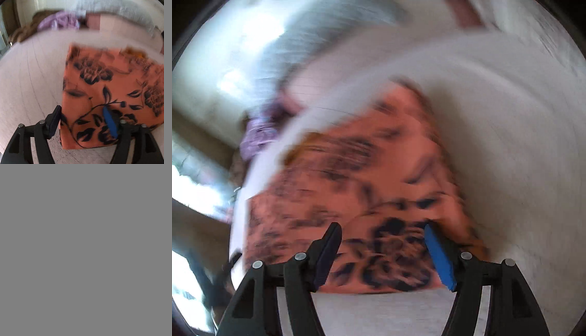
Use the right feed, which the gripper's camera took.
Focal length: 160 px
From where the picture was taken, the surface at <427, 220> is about 0.12 meters away.
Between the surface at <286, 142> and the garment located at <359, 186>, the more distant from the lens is the surface at <286, 142>.
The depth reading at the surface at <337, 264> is 0.14 meters.
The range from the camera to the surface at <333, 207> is 0.18 meters.
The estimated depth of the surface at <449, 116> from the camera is 0.18 meters.
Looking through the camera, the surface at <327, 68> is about 0.42 meters away.
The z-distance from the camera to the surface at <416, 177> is 0.14 meters.
